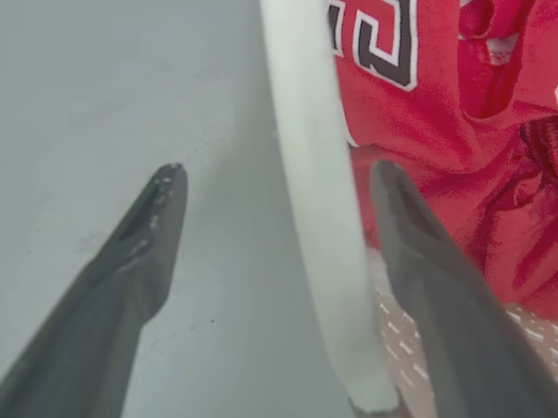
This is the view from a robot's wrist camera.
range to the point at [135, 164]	0.256m
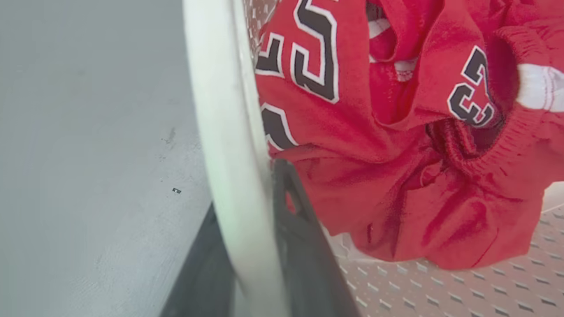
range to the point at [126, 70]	0.421m
